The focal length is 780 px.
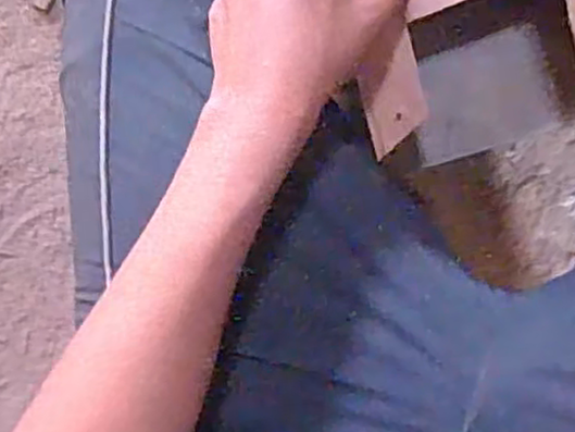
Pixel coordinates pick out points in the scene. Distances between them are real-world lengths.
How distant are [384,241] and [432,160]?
95 millimetres

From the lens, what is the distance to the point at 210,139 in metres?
0.388

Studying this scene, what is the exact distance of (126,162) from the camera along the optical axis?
45.0cm

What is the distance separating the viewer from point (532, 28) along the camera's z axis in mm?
501

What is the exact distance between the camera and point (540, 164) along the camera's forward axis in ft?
3.071

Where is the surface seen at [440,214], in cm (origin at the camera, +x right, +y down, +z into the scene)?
(17.5, -0.4, 92.7)

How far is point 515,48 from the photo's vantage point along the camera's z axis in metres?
0.504

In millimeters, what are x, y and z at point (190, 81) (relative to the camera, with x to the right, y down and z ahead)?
(-58, -80, 456)

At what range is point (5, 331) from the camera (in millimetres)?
997

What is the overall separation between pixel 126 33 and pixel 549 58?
0.268 m

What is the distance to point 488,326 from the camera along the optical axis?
42.1cm

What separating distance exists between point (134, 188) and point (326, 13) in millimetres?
150

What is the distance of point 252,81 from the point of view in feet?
1.283

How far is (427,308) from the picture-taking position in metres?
0.427

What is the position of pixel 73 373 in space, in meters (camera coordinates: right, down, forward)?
(-0.102, 0.074, 0.370)
